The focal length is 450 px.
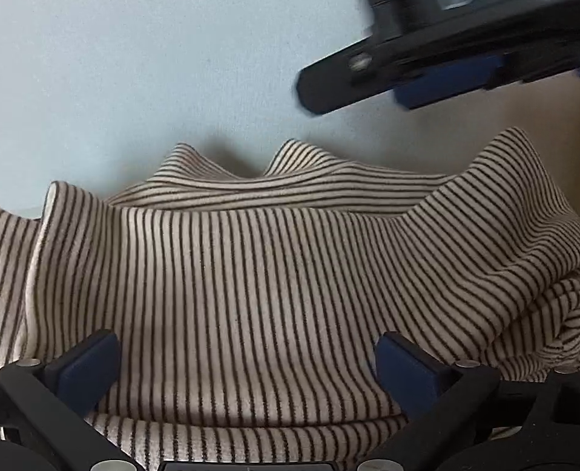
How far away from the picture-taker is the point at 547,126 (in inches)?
12.05

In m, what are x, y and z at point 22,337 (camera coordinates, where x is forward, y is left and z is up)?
(0.130, 0.090, -0.035)

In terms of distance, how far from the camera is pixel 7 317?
0.132 m

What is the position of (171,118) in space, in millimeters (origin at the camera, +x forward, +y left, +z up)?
(235, 64, 64)

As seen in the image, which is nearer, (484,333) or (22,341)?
(22,341)

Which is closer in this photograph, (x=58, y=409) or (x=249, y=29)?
(x=58, y=409)

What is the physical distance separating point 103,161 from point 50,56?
71 millimetres

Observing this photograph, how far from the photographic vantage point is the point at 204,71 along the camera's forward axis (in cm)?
22.1

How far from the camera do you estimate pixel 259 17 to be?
0.681ft

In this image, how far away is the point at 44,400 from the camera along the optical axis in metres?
0.076

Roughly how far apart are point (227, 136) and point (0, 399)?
0.656 ft

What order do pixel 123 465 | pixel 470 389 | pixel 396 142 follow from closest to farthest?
pixel 123 465 → pixel 470 389 → pixel 396 142

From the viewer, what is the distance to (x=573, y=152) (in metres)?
0.334

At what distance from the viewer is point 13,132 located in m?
0.211

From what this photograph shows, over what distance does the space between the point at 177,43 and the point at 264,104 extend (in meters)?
0.061

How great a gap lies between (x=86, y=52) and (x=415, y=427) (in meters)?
0.213

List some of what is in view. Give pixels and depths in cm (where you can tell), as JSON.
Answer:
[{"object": "striped garment", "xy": [275, 267]}, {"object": "pale wall", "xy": [63, 13], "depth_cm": 17.7}]

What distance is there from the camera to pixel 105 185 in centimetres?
25.2
